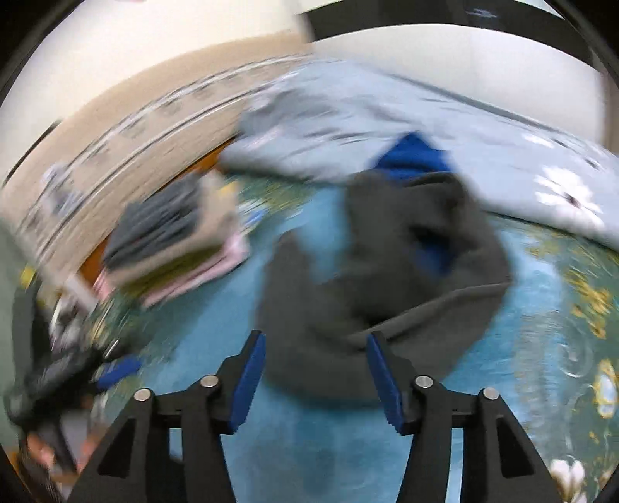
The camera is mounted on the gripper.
the point at 444,221 farther than the point at 470,349 by (centimeters): 7.1
the point at 165,262 distance from the point at 444,221 (centimeters): 46.7
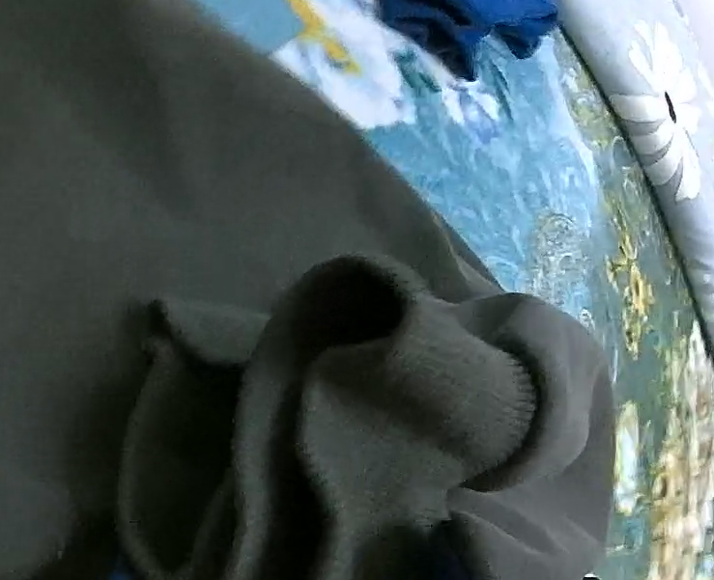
the point at 247,128 farther than the point at 3,184 by (centimeters): 4.3
the point at 642,34 distance from the point at 639,451 (centimeters): 40.6
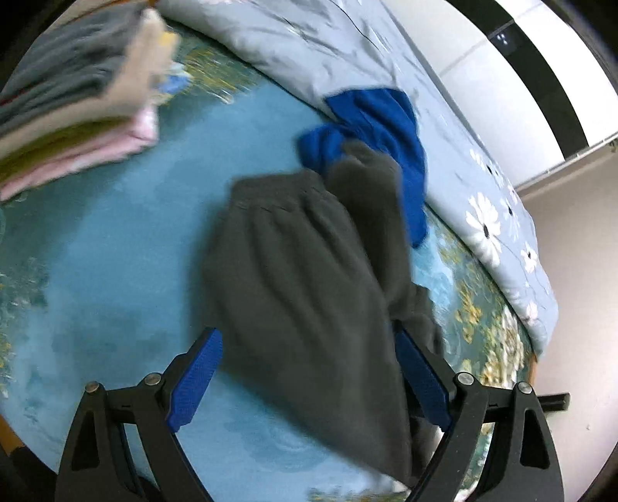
the point at 489,127 farther than the point at 479,294 by (centimeters): 55.0
the point at 479,294 distance from the point at 347,93 (centimeters): 55.9
